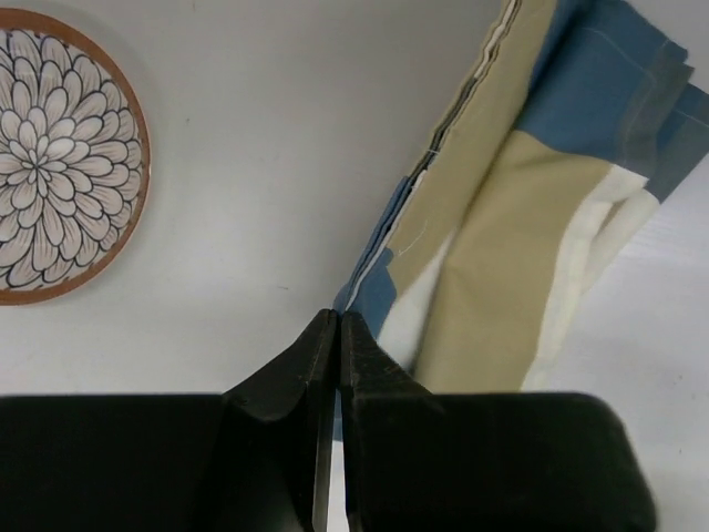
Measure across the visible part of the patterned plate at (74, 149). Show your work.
Physical size ~ 18.0 cm
Edges: (74, 30), (74, 287)
Apparent size = 287 - 30 = 257 px
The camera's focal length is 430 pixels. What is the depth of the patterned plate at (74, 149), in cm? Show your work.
Depth = focal length * physical size / apparent size = 430 * 18.0 / 257 = 30.1 cm
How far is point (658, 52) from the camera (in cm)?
27.5
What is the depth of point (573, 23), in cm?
27.5
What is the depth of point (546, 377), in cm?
33.1
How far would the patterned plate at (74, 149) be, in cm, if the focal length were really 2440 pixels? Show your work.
Depth = focal length * physical size / apparent size = 2440 * 18.0 / 257 = 170.9 cm
